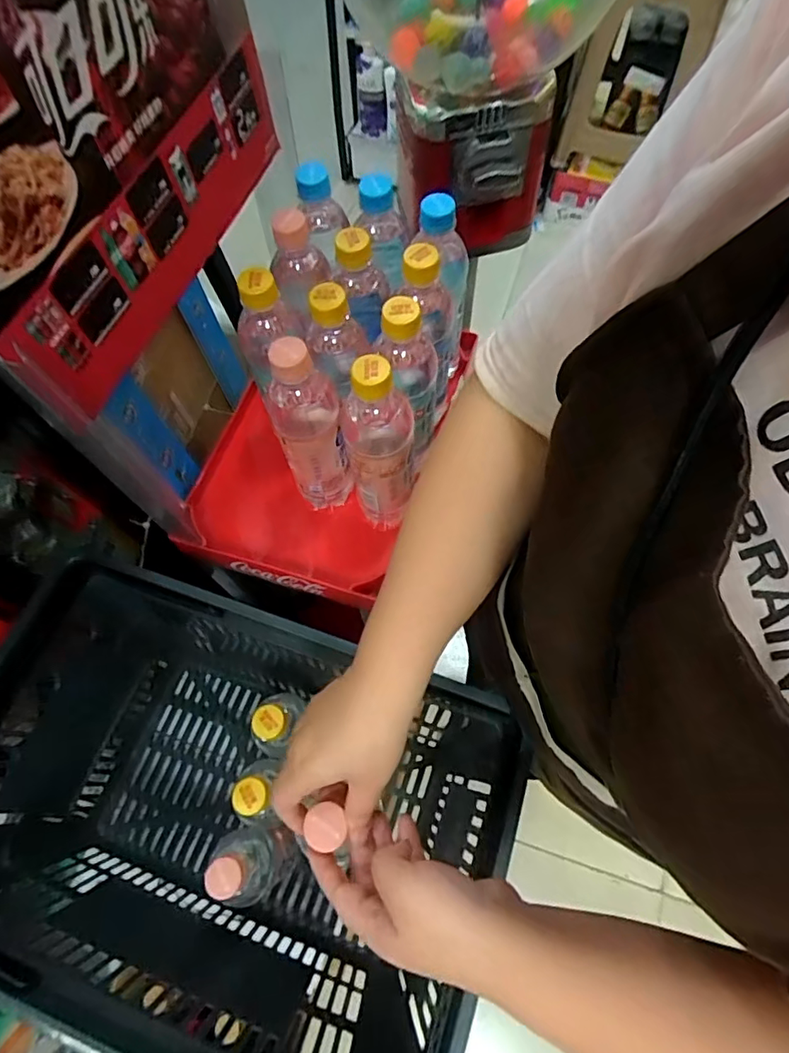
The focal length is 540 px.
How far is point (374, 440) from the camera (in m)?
0.44
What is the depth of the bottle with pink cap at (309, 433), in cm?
48.3
